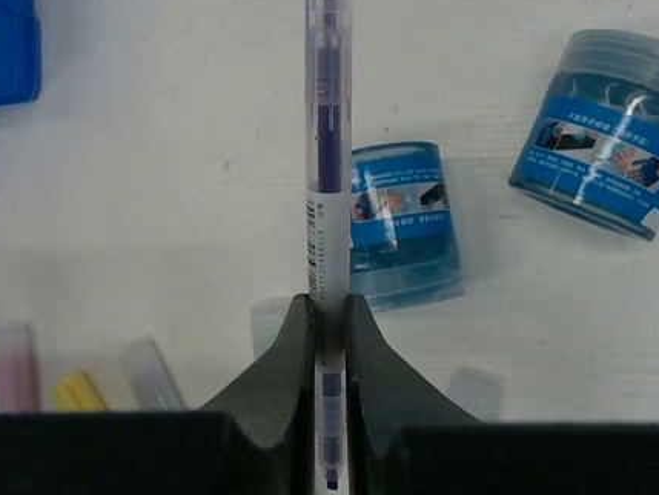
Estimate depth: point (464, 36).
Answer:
about 11.9 in
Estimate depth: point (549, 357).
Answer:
about 11.6 in
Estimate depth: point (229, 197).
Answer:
about 13.7 in
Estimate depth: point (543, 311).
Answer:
about 11.6 in
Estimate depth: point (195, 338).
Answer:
about 14.0 in
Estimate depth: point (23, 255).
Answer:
about 15.6 in
